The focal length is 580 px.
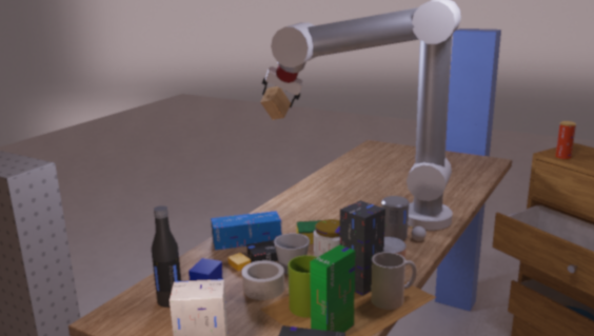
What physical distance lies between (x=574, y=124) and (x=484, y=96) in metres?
0.382

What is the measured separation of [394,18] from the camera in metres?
1.519

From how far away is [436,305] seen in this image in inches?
108.66

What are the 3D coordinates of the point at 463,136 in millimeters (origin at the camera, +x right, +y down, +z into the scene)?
(702, -133, 2479)

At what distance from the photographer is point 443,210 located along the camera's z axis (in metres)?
1.716

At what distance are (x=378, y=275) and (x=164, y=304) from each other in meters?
0.484

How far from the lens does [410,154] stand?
2.327 m

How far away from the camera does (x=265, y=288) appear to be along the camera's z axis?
4.352ft

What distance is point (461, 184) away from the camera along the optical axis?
200.2cm

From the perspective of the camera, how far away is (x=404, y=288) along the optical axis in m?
1.328

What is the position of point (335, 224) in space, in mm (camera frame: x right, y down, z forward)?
(94, 140, 1438)

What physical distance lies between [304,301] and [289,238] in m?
0.257

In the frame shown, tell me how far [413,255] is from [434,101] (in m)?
0.413

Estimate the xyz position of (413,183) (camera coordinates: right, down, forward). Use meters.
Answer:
(0.326, 0.045, 1.647)

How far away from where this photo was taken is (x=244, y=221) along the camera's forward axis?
158.7cm

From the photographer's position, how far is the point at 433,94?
1565 mm
